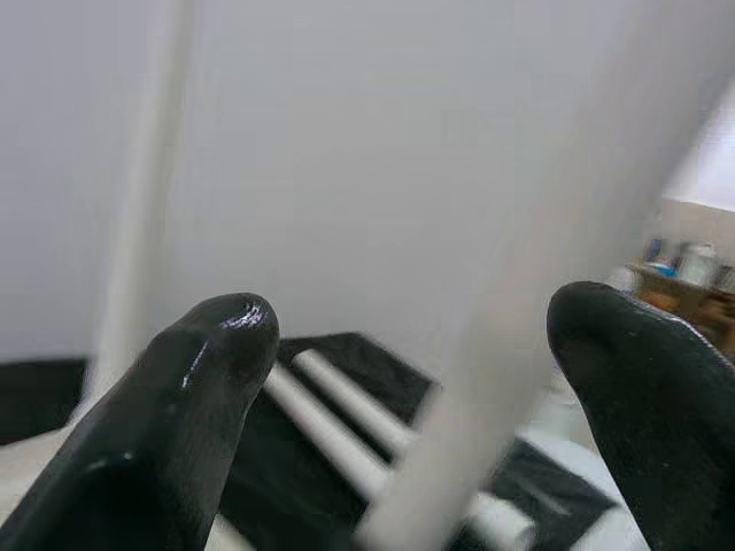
In the comparison between point 594,344 and point 273,350, the closer to the camera is point 594,344.
The picture puts point 217,432 at a depth of 0.070 metres.
Measured from the camera, point 613,397 is 0.071 metres away.
